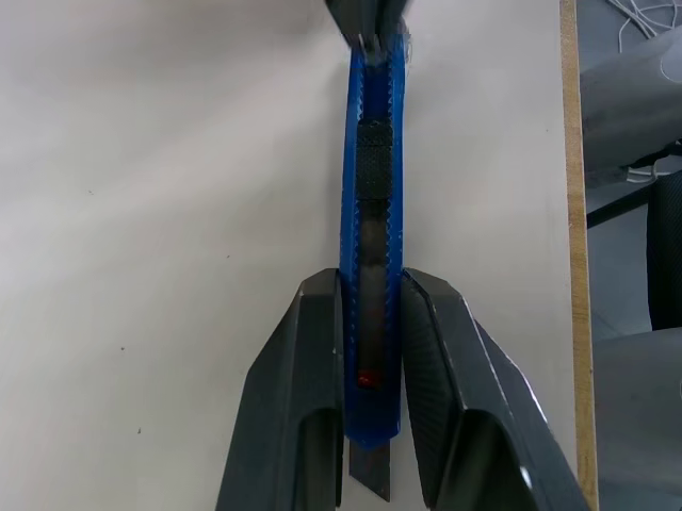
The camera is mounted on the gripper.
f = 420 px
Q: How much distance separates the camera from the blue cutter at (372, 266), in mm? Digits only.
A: 94
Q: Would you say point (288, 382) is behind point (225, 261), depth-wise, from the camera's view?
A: no
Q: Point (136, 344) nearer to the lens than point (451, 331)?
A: no
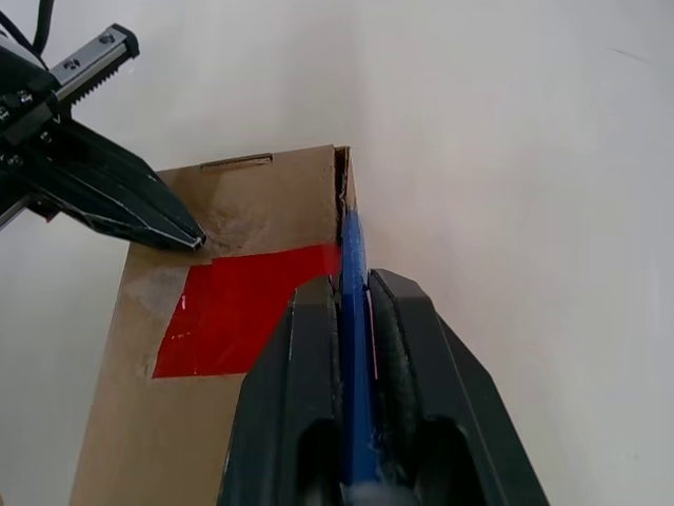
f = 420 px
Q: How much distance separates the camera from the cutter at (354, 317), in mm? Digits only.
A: 78
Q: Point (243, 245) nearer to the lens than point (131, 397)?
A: no
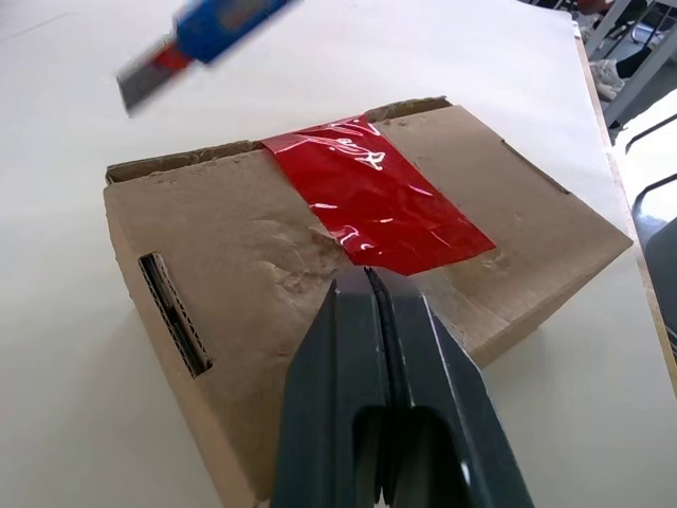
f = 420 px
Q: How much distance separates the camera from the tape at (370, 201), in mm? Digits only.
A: 133
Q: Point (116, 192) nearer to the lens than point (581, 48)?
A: yes
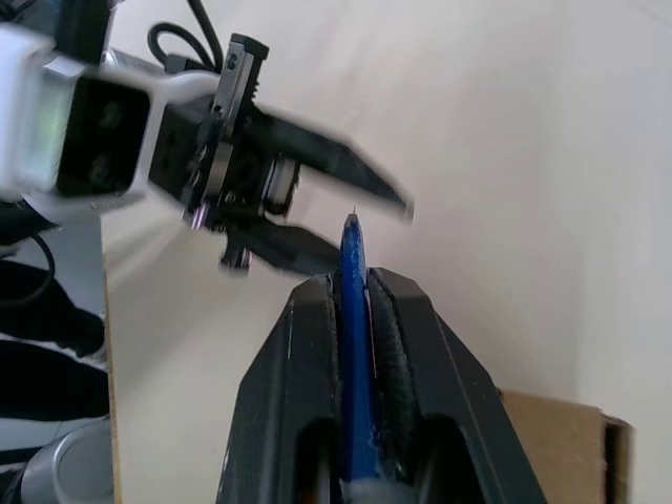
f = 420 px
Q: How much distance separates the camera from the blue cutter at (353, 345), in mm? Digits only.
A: 72
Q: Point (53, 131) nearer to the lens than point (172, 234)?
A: yes
